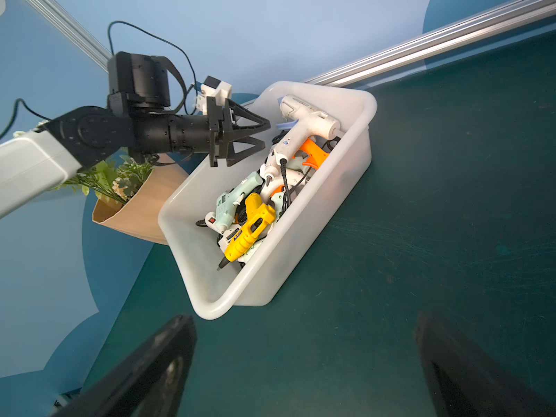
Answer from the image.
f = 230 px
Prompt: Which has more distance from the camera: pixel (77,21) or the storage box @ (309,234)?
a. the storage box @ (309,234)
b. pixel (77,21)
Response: b.

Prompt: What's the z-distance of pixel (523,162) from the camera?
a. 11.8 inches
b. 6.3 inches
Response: a.

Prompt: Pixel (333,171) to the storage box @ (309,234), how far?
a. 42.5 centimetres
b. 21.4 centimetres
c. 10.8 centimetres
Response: c.

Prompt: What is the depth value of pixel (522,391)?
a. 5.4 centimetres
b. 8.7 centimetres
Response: a.

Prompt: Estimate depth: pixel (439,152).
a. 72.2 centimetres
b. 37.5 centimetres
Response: b.

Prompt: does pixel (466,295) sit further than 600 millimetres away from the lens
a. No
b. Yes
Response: a.

